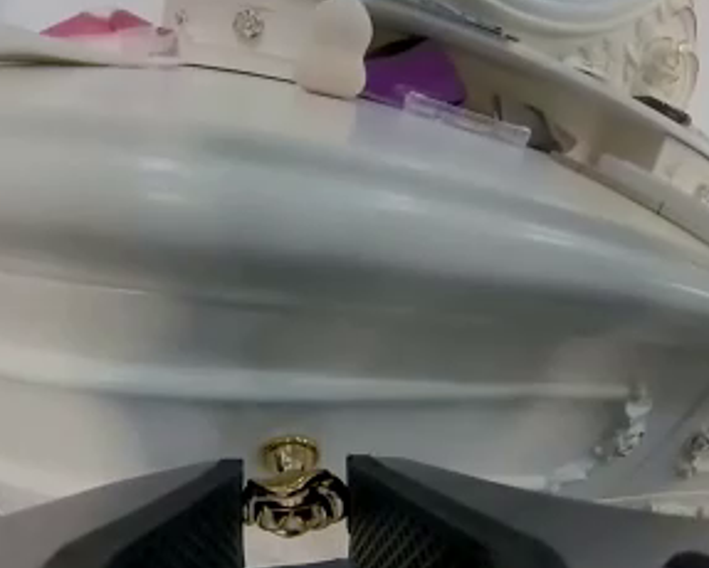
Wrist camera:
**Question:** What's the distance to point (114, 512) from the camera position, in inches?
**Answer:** 2.2 inches

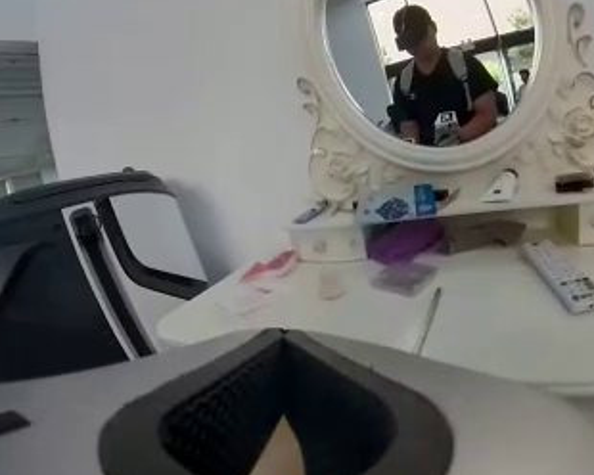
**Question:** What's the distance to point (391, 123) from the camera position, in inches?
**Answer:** 22.4 inches

